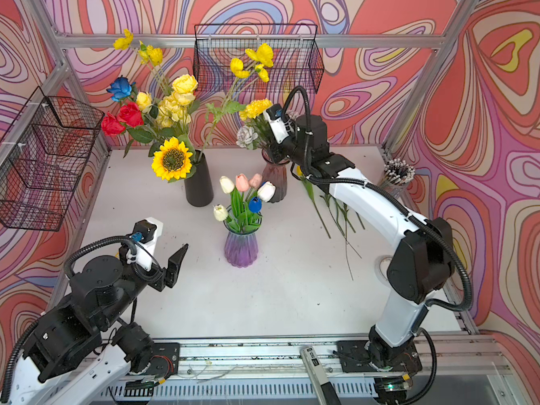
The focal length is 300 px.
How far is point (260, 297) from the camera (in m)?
0.852
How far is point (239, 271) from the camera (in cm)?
89.0
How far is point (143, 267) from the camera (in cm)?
53.9
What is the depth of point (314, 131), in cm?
62.0
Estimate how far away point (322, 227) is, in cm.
99.0
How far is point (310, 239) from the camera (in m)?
0.963
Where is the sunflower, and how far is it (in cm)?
(171, 162), 66.7 cm
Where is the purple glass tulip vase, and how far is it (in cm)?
(240, 251), 96.5 cm
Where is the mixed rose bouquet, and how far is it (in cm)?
(144, 119), 70.8 cm
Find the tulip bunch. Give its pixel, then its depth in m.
(246, 195), 0.778 m
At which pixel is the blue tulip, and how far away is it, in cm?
(256, 203), 67.6 cm
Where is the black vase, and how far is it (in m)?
(199, 186), 0.986 m
